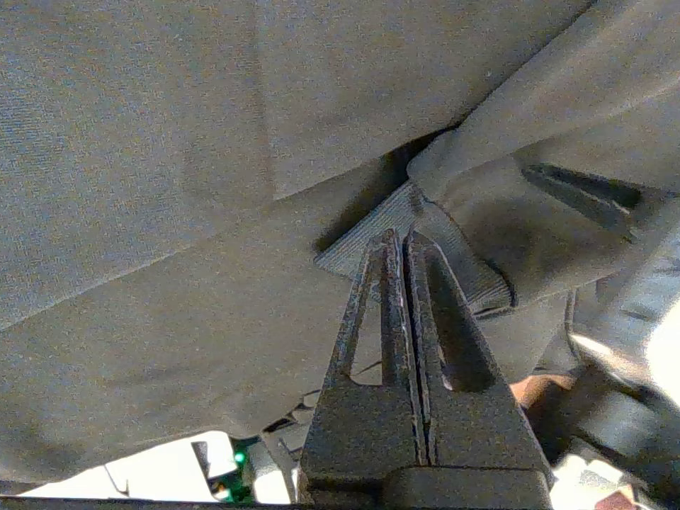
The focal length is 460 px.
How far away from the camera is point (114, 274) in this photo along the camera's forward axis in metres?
0.17

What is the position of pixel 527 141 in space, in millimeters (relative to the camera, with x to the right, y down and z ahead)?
(81, -49, 197)

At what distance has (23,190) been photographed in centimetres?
15.5

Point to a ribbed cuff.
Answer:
(394, 219)

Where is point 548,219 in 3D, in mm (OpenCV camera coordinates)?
(105, -18, 226)

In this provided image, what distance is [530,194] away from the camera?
0.731ft

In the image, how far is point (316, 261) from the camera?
21.0cm

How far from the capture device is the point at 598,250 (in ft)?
0.74

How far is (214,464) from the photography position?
730mm

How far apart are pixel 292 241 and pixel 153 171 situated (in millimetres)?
61

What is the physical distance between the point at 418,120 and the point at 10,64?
0.14 metres

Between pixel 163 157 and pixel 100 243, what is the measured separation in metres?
0.04

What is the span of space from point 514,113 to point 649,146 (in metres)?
0.11

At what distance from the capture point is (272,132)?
6.80 inches

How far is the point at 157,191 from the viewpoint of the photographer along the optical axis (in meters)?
0.17

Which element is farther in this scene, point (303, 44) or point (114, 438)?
point (114, 438)

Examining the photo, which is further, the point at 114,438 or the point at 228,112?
the point at 114,438
